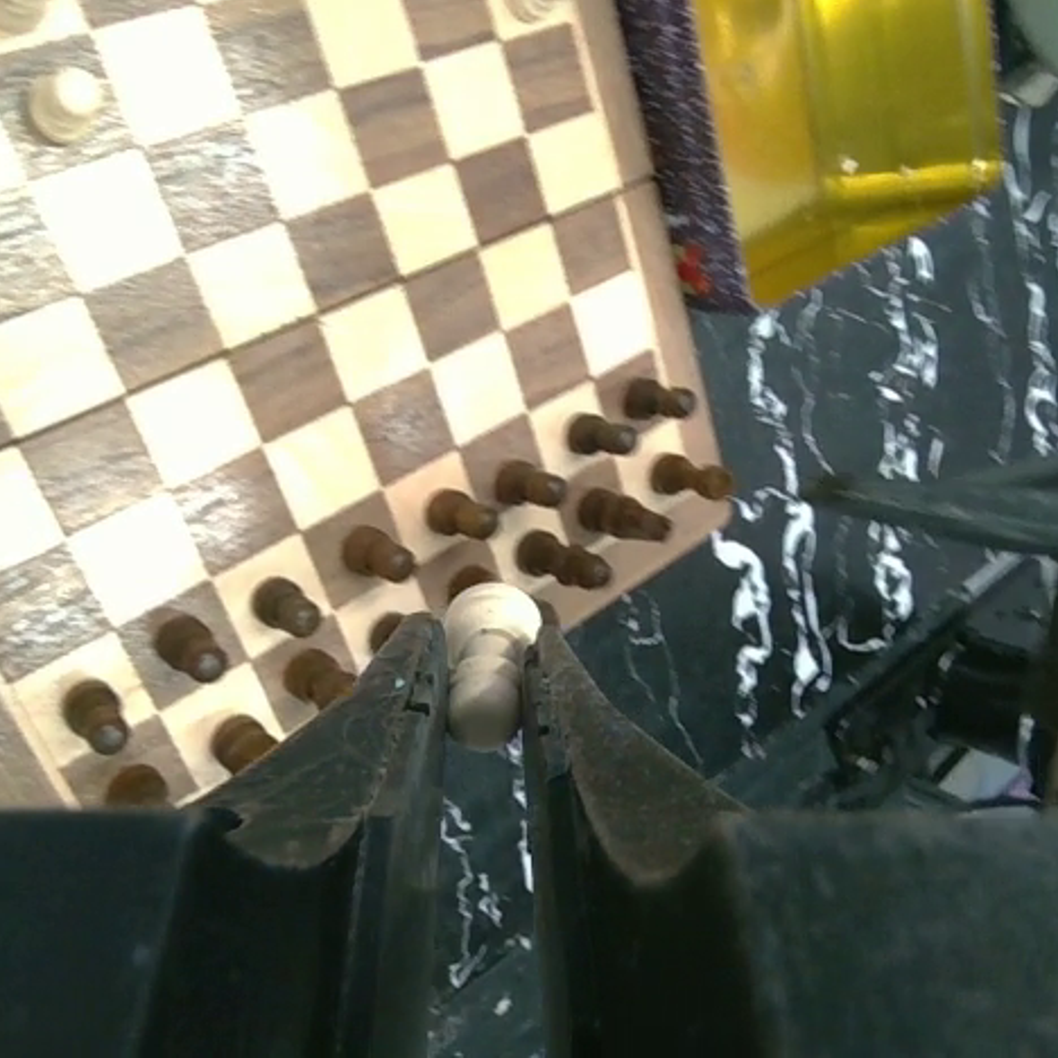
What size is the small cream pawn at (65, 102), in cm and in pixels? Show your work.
Real size: about 1.8 cm
Edges: (65, 68), (65, 143)
Apparent size = 143 - 68 = 75 px
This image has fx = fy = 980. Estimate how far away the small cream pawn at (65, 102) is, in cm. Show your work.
Distance from the camera = focal length * real size / apparent size = 980 * 1.8 / 75 = 23.5 cm
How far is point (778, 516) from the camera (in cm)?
46.5
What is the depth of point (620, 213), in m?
0.350
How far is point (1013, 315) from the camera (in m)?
0.547
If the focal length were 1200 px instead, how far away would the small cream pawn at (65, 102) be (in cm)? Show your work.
Distance from the camera = focal length * real size / apparent size = 1200 * 1.8 / 75 = 28.8 cm
